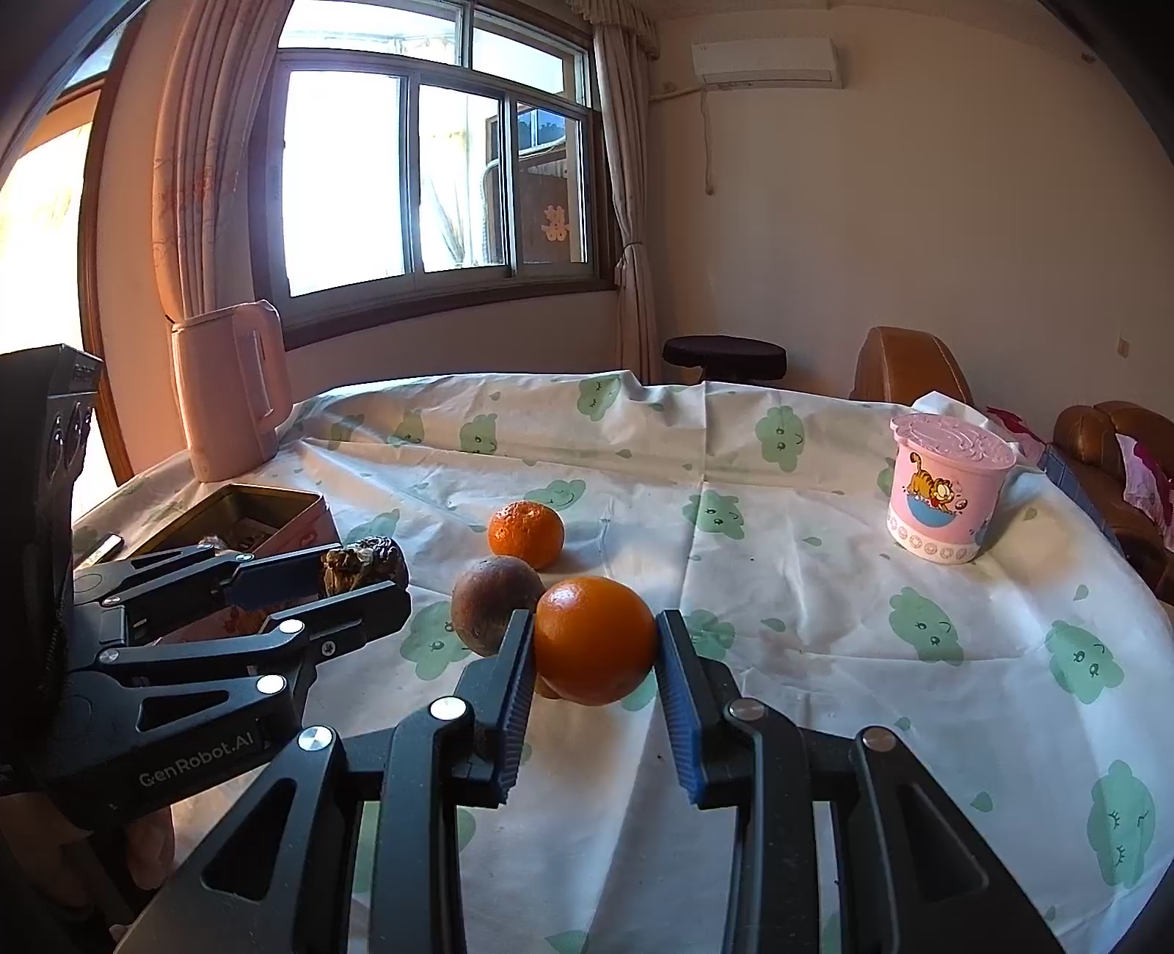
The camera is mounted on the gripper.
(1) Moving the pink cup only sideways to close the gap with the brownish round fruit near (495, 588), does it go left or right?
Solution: left
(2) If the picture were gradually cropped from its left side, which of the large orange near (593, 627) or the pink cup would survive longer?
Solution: the pink cup
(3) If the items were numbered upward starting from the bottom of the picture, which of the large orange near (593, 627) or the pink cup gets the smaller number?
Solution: the large orange
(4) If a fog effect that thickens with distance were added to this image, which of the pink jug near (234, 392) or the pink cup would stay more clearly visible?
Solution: the pink cup
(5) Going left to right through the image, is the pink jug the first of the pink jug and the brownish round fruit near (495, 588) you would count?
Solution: yes
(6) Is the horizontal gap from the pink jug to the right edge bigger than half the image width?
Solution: yes
